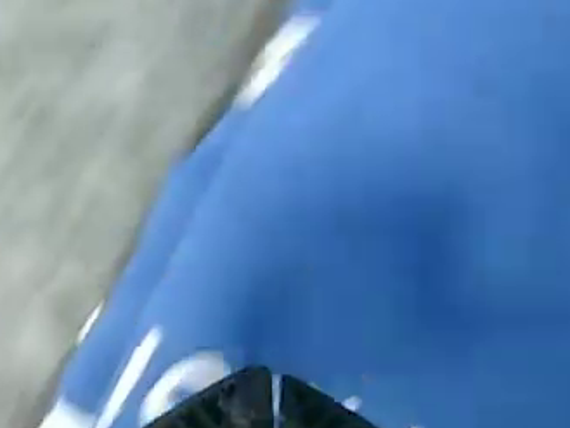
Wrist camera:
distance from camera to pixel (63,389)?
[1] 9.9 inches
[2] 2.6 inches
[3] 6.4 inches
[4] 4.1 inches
3
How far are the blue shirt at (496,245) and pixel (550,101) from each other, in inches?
1.1 inches
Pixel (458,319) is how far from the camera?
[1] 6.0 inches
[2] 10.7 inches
1
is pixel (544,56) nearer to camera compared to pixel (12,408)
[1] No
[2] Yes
2
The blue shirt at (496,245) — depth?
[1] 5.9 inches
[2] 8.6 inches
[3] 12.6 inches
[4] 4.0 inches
1
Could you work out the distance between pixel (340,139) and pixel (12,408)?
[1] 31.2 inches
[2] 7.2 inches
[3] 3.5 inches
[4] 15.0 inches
3
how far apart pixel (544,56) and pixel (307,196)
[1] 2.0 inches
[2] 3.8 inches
1
